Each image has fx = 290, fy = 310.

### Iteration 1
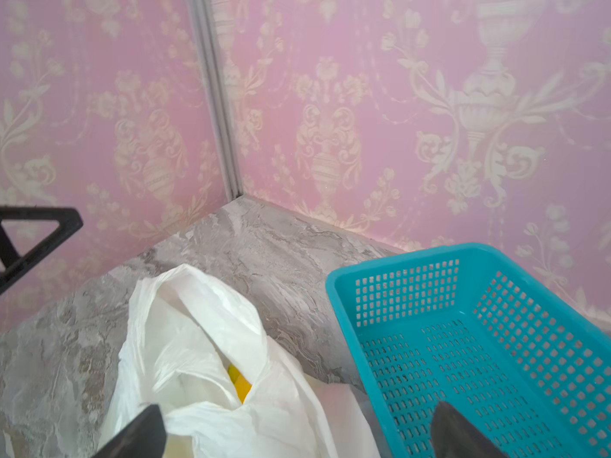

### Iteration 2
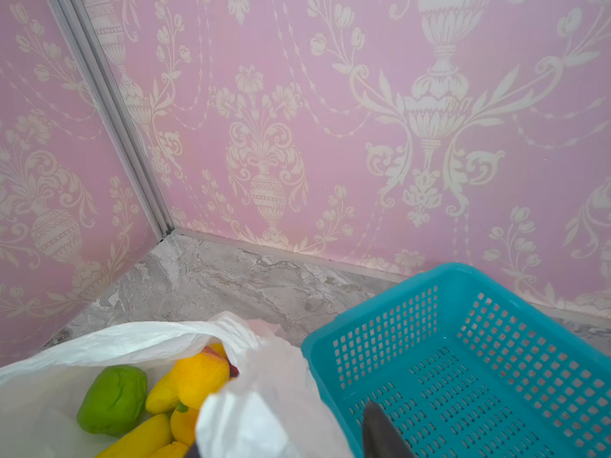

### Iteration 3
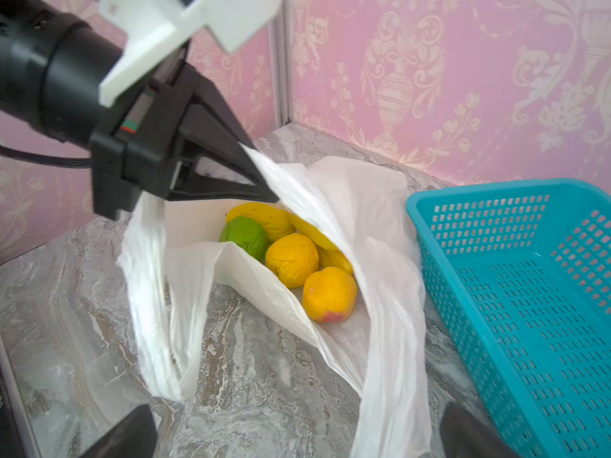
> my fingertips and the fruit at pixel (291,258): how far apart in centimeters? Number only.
29.4
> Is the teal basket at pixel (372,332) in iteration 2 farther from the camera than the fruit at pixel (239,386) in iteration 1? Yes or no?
Yes
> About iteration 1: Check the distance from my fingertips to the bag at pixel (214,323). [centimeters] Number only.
21.6
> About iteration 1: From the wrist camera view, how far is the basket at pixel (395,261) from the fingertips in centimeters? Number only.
36.1
